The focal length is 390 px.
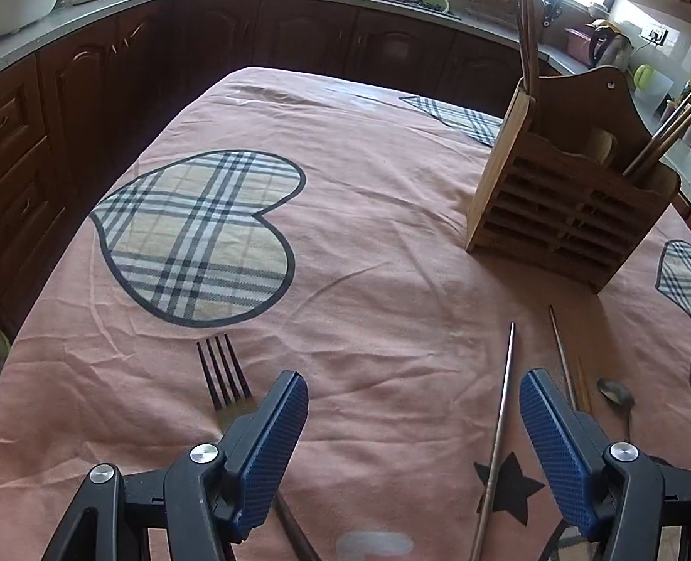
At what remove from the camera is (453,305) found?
0.958 feet

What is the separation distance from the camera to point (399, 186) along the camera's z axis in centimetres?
38.9

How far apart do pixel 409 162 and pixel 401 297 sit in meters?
0.199

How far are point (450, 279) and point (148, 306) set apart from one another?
0.754 ft

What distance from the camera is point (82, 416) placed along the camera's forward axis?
19.1cm

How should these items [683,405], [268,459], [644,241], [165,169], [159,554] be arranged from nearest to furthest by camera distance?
[268,459]
[159,554]
[683,405]
[165,169]
[644,241]

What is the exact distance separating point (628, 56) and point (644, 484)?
2.042m

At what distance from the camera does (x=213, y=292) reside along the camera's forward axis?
268mm

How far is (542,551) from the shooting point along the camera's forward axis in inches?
6.69

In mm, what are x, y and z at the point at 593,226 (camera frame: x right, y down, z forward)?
(209, -47, 289)

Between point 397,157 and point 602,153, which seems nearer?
point 602,153

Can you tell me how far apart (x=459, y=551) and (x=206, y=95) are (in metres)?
0.575

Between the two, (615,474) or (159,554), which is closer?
(615,474)

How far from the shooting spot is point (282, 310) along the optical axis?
0.268 metres

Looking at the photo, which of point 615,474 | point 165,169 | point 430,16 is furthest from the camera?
point 430,16

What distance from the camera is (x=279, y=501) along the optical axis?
0.183m

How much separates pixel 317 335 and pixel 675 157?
93.1cm

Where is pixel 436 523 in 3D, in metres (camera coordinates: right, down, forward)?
(0.045, 0.133, 0.183)

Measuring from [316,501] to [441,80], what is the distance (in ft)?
4.966

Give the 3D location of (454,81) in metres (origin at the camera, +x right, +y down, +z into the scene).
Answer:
(0.396, -0.769, 1.354)

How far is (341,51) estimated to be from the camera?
1.312 m

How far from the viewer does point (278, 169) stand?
37.9 cm

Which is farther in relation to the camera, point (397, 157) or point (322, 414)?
point (397, 157)
